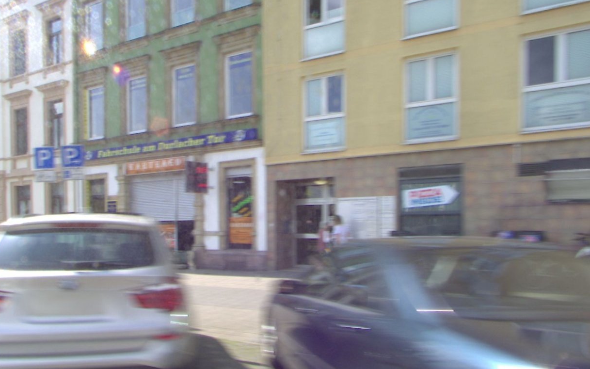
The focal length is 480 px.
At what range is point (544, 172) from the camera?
12022mm

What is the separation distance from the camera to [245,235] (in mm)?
15952

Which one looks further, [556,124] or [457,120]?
[457,120]

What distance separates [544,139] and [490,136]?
1138 millimetres

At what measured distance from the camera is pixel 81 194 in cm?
1938

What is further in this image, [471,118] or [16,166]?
[16,166]

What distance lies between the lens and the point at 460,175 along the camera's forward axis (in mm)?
12856

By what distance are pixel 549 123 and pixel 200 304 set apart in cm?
909

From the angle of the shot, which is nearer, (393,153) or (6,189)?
(393,153)

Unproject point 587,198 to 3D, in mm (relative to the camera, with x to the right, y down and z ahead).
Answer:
(6543, 342, 11596)

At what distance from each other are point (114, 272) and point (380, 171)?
36.4 ft

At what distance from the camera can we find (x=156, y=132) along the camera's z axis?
17.5 meters

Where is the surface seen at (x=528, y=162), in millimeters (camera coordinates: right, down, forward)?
(5509, -461, 12183)

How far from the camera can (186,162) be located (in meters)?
16.7

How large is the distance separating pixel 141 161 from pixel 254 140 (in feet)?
16.6

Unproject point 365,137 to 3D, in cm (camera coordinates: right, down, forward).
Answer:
(192, -122, 1387)

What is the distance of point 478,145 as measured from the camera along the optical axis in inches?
496

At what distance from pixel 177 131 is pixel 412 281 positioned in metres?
15.6

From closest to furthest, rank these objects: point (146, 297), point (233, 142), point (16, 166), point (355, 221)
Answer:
point (146, 297), point (355, 221), point (233, 142), point (16, 166)

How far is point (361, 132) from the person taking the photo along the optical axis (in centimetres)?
1393

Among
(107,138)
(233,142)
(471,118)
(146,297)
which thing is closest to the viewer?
(146,297)

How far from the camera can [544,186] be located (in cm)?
1200

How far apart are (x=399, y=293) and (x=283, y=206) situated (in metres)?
13.2
